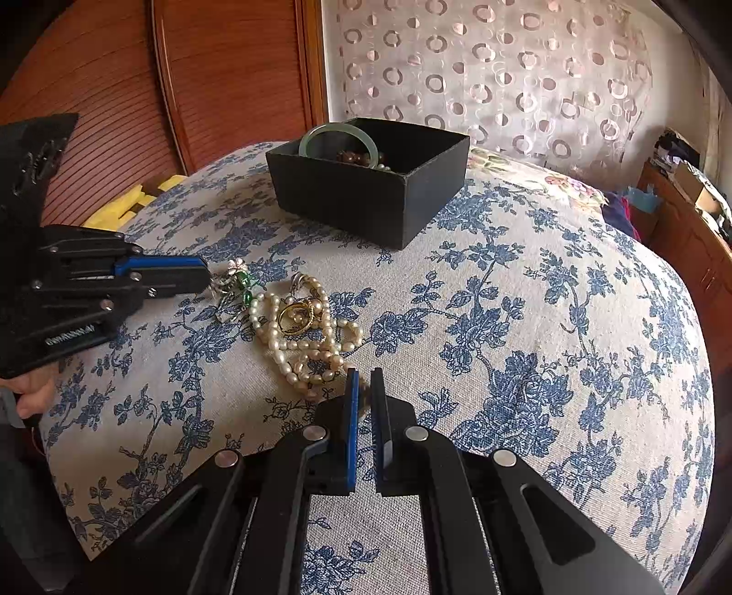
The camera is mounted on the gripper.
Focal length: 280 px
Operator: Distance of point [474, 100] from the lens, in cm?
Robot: 141.2 centimetres
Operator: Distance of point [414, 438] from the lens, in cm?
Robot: 7.5 centimetres
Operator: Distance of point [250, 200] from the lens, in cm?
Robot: 25.4 centimetres
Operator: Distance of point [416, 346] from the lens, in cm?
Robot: 14.0 centimetres
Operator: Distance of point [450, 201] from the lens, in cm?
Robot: 23.1 centimetres
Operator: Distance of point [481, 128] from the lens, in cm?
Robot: 154.4 centimetres
